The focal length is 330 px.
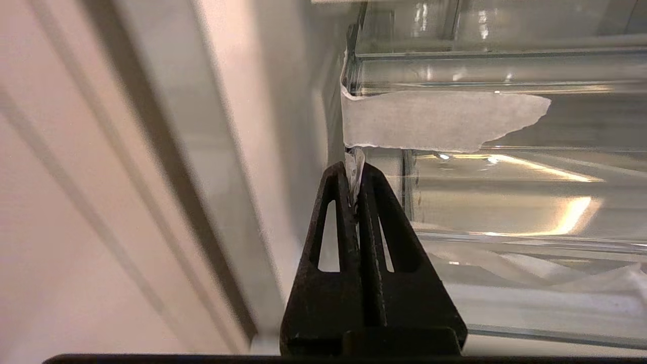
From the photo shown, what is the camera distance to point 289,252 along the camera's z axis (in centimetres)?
18.9

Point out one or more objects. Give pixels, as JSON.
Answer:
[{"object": "fridge drawer", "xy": [505, 202]}]
